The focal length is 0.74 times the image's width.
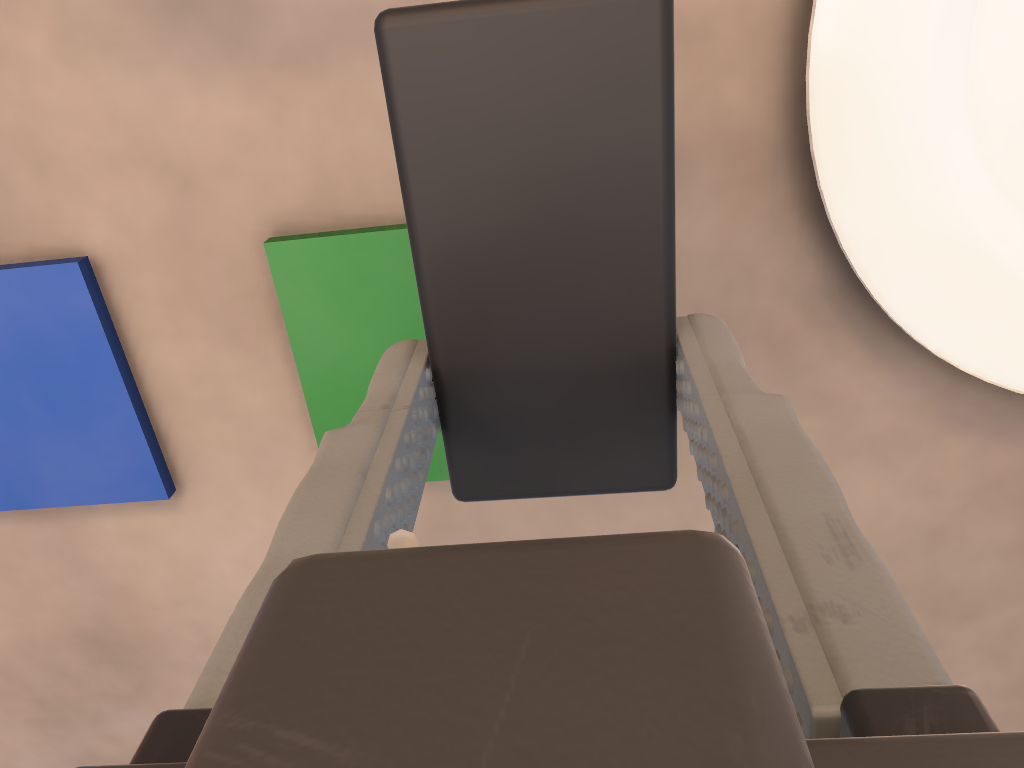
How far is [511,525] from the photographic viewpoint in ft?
0.93

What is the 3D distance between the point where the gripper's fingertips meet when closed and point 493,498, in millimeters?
33

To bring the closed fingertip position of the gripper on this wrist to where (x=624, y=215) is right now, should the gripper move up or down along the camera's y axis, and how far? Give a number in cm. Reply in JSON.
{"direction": "up", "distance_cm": 2.6}

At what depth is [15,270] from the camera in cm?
24.0

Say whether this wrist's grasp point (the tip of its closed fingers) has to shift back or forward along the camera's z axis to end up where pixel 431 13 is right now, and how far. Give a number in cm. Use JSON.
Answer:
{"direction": "back", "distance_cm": 4.3}

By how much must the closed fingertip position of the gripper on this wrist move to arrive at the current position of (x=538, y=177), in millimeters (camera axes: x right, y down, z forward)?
(-5, -32, -32)

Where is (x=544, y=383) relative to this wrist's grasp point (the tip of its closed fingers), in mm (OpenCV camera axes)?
(-3, 5, -13)

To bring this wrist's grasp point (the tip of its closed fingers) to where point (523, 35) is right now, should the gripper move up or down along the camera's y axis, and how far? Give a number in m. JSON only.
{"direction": "up", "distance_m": 0.052}

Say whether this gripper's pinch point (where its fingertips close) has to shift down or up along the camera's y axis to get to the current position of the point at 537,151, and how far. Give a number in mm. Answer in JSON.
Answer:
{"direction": "up", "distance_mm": 36}

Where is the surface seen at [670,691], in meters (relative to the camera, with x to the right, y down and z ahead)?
(0.008, 0.015, 0.038)

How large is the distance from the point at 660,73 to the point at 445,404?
0.07 m

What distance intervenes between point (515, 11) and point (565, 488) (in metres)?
0.09

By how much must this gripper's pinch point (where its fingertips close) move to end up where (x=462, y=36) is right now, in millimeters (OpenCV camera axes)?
(-17, -52, -42)

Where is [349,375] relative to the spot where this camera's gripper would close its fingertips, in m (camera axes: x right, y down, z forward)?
(-0.063, 0.002, 0.083)

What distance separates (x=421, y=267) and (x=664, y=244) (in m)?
0.05

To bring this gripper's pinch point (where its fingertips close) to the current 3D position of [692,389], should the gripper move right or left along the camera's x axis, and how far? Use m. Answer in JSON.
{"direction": "right", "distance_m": 0.023}

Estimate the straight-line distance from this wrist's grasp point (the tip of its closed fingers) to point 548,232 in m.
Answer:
0.04

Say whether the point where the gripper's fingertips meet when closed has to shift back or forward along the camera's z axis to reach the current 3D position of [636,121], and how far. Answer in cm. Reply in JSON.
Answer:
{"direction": "back", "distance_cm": 3.7}

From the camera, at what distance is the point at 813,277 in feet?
0.77

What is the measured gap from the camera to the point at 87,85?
219mm
